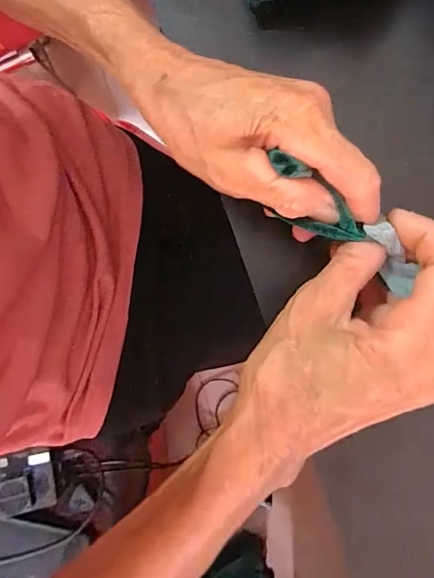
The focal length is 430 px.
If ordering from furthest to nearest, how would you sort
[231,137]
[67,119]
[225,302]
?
[225,302], [67,119], [231,137]

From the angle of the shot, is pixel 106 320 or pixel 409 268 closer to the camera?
pixel 409 268

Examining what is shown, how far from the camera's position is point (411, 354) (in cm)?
17.2

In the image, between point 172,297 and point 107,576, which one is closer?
point 107,576

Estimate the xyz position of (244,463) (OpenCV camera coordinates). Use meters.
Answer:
(0.014, 0.066, 0.202)

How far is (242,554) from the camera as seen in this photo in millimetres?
1021

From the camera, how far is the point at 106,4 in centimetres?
20.6

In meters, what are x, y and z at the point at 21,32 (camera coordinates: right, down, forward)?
(-0.352, -0.470, 0.720)

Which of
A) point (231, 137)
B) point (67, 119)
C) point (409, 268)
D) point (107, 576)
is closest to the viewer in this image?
point (231, 137)

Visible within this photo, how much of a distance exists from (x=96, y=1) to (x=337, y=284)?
0.196 metres

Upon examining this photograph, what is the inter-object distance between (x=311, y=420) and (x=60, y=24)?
246 millimetres

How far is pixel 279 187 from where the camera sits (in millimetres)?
182

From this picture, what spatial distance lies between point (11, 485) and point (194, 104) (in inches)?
24.34

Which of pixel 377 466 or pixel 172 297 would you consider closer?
pixel 377 466

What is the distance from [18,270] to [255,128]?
7.74 inches

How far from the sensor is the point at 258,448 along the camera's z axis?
201 millimetres

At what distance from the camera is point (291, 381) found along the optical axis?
7.42 inches

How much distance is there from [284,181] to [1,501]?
62.6 centimetres

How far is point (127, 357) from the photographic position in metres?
0.549

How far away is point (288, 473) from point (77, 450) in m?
0.525

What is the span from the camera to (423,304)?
171mm

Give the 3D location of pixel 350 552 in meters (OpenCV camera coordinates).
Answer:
(0.077, 0.135, 0.271)

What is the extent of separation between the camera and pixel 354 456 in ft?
0.913
